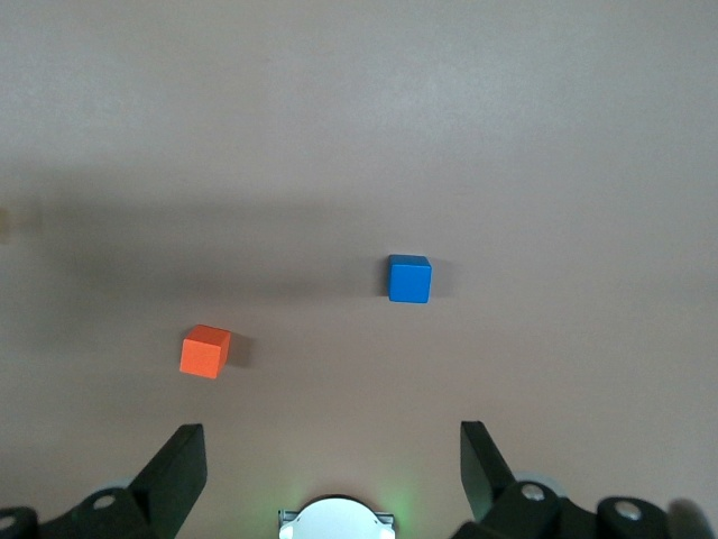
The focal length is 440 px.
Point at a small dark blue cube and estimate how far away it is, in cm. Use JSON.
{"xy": [411, 279], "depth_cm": 53.5}
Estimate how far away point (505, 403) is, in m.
0.639
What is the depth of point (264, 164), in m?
0.545
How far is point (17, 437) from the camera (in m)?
0.663
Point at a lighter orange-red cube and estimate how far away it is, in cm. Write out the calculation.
Pixel: (204, 349)
Edges: (200, 376), (210, 327)
Size in the image = sqrt((210 - 200)**2 + (376 - 327)**2) = 50 px
Physical size ~ 6.7 cm
Depth = focal length * physical size / size in the image = 440 * 6.7 / 50 = 59.0 cm
